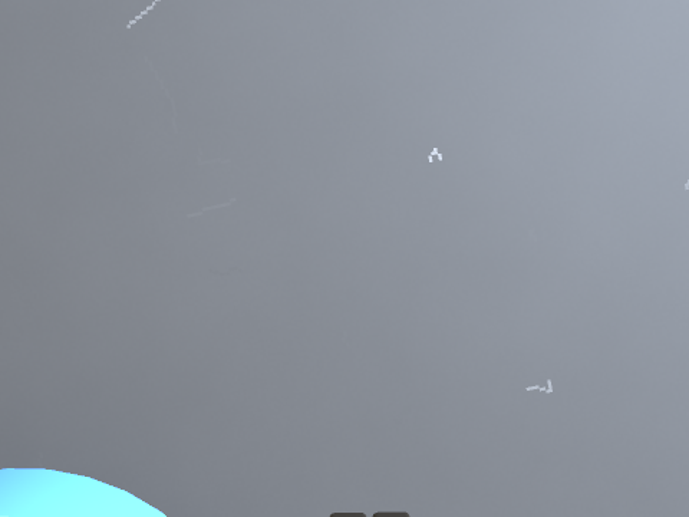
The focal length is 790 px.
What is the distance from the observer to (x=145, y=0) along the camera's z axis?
15.7 cm

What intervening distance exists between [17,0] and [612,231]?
0.426 feet

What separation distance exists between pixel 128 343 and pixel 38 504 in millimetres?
35

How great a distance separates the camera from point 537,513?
17.1 centimetres

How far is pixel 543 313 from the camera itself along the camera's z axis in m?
0.167

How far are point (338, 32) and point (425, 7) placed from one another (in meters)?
0.018

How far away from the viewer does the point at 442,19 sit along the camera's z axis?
16.1 centimetres

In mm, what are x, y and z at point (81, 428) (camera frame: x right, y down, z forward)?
(-56, 36, 164)

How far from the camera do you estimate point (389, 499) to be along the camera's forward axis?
16.9 cm

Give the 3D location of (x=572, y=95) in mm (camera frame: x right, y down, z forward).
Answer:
(46, -33, 163)

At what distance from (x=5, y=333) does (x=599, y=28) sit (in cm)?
13.7

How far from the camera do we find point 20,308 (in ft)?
0.529

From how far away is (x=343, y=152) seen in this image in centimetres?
16.2

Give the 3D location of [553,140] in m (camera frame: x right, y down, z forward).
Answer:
(0.043, -0.024, 0.164)

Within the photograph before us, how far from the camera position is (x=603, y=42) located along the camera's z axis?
0.533 ft

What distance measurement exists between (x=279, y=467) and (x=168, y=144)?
0.071 m

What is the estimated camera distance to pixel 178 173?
0.161m
